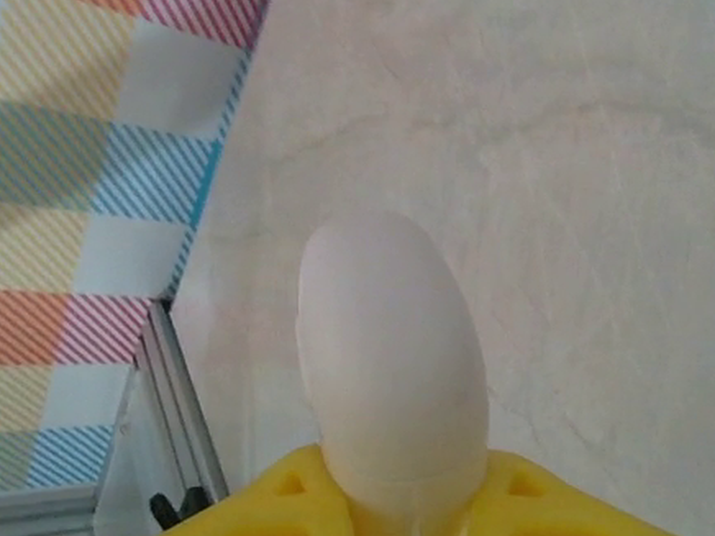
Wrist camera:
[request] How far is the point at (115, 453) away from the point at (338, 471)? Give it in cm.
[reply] Roughly 69.5 cm
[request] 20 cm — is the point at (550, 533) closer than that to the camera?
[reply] Yes
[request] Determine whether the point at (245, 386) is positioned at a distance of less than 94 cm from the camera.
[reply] Yes
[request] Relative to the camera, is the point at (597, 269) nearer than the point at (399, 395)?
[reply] No
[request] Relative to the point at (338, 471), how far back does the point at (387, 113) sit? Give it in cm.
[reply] Roughly 25.4 cm
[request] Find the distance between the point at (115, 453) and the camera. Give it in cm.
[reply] Roughly 70.4 cm
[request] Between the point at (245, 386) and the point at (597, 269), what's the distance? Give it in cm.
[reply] Roughly 29.6 cm
